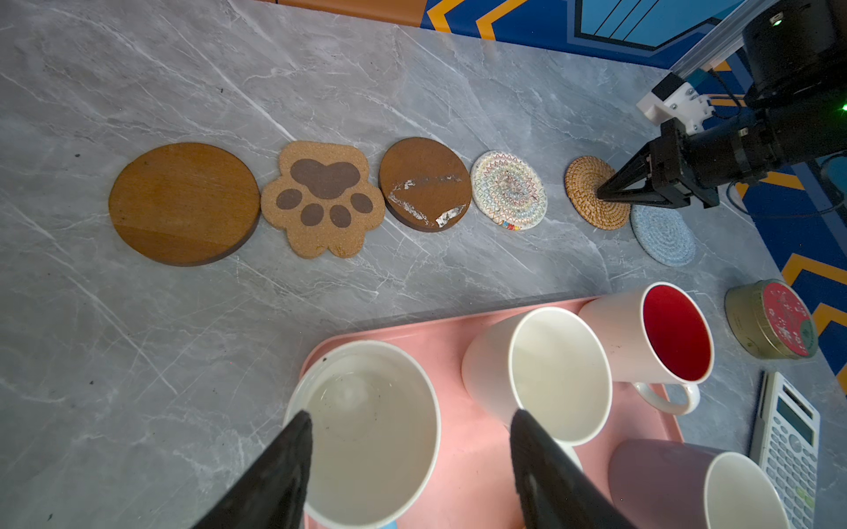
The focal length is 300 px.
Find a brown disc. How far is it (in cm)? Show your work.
Location: (183, 199)
Endpoints: (184, 143), (184, 266)
Apparent size = 266 - 143 = 123 px
Real size ~ 11.0 cm
Distance = focal length * real size / apparent size = 300 * 11.0 / 123 = 26.8 cm
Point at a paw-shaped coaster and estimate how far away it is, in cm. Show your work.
Location: (322, 203)
Endpoints: (261, 199), (383, 199)
Apparent size = 383 - 261 = 122 px
Real size ~ 11.7 cm
Distance = focal length * real size / apparent size = 300 * 11.7 / 122 = 28.8 cm
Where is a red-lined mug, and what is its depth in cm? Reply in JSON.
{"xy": [645, 342], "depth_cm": 25.4}
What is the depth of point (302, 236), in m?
0.282
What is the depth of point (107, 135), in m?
0.267
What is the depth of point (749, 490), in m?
0.245
